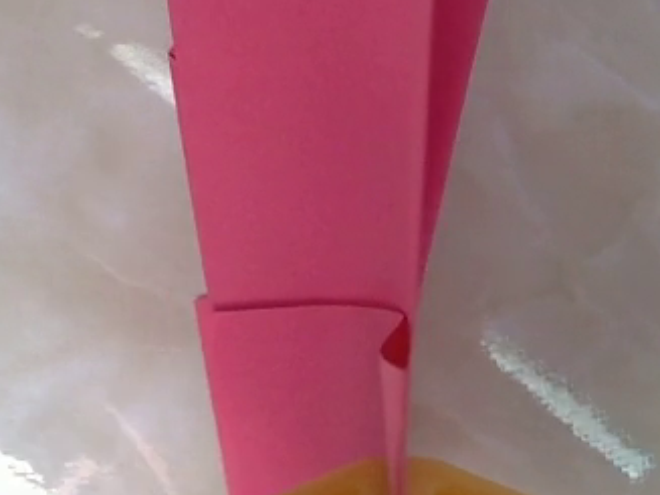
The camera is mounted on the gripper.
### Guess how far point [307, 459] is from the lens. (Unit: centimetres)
13.3 cm.

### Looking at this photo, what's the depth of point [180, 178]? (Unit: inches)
5.1 in.

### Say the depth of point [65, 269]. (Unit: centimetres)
13.1 cm.

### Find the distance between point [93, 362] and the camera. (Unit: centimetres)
13.3 cm.

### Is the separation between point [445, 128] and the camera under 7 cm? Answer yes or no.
No.

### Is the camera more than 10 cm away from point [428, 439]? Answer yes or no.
Yes.

